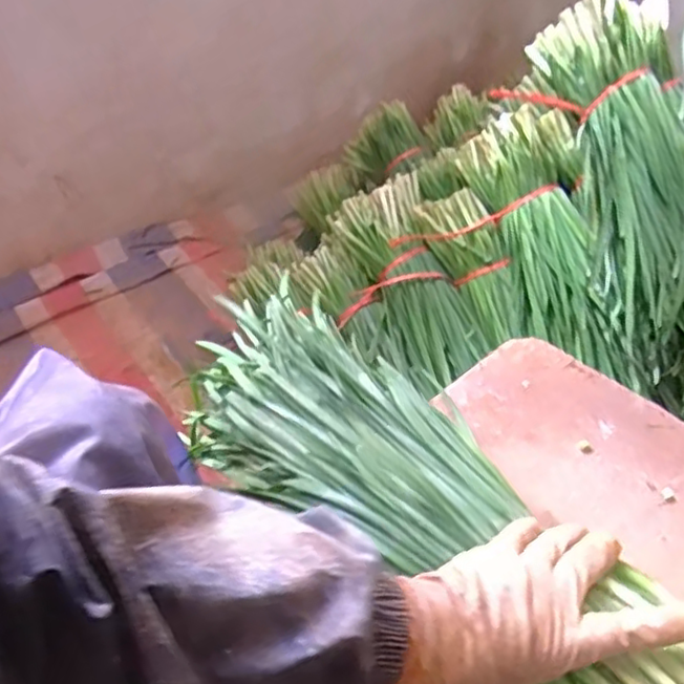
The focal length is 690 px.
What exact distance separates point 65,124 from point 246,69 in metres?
0.42

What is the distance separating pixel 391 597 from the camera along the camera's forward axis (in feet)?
1.10

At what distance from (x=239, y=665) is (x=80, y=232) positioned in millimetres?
1291

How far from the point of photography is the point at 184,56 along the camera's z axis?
1.44m

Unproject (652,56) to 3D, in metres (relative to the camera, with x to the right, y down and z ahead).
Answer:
(0.402, -0.370, 0.948)

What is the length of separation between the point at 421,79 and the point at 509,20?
0.759 feet

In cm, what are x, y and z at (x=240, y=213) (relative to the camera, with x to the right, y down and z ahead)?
(-21.6, -27.1, 148.3)

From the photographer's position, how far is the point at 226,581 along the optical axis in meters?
0.29

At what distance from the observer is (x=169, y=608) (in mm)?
287

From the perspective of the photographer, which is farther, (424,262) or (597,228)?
(424,262)

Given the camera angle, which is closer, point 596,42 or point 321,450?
point 321,450

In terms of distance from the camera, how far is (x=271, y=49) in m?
1.52

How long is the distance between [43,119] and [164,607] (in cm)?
125.1

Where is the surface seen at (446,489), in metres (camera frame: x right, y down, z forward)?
(0.073, 0.104, 0.483)

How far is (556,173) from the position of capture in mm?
973

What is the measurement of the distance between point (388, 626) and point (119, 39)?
1329 millimetres

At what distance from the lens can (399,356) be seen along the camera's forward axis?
100.1cm

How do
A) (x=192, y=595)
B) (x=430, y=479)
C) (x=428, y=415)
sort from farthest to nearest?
(x=428, y=415) > (x=430, y=479) > (x=192, y=595)

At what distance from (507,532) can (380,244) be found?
643 mm

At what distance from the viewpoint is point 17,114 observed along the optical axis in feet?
4.24

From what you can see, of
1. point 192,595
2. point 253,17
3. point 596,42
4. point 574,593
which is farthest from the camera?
point 253,17

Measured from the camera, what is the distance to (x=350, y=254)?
3.456 ft

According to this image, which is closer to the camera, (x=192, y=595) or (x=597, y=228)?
(x=192, y=595)
